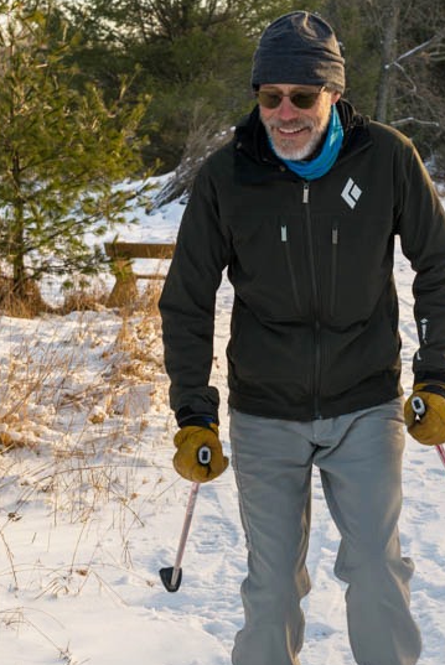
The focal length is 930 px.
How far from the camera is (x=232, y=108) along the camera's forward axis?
22.0m

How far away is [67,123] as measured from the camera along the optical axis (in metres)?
8.63

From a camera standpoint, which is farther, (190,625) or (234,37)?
(234,37)

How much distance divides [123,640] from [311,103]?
2.18 m

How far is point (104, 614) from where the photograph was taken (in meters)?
3.81

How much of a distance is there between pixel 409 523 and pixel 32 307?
17.6 ft

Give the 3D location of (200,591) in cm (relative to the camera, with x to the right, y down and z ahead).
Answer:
(-10, 116, 409)

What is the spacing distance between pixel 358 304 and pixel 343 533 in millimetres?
691

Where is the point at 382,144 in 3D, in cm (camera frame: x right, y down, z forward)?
(46, -54, 272)

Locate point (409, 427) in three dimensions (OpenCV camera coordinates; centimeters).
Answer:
(58, 29, 283)

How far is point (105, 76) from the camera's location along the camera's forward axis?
72.6 feet

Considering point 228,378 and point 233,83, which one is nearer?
point 228,378

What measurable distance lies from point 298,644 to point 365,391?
814 mm

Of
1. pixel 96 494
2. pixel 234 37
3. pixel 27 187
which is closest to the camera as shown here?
pixel 96 494

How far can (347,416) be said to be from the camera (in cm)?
273

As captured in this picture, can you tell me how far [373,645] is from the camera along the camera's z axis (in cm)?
267

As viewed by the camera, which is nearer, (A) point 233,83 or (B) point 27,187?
(B) point 27,187

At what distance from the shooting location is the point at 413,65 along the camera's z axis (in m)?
25.2

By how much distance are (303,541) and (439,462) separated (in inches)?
122

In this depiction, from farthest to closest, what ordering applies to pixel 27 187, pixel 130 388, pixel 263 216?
pixel 27 187 > pixel 130 388 > pixel 263 216

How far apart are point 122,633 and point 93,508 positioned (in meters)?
1.29

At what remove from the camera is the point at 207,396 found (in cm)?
290

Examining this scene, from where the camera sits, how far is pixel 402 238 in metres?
2.88
